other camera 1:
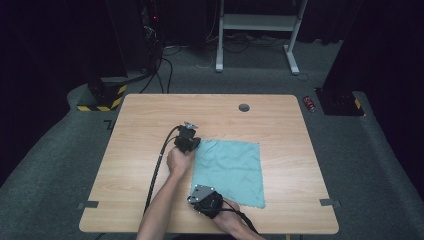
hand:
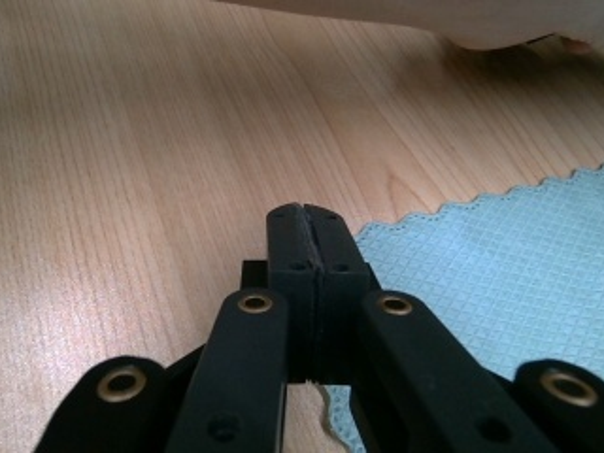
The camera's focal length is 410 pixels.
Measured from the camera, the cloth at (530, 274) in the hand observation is 5.0 in away.
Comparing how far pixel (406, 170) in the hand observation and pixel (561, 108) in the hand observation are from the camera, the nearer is pixel (406, 170) in the hand observation.
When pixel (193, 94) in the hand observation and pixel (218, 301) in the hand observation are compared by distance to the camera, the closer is pixel (218, 301) in the hand observation.
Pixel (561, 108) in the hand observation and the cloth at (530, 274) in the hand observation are 3.1 in apart.
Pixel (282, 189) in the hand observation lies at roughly 4.9 in from the camera.
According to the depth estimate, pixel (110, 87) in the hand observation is 5.1 in from the camera.
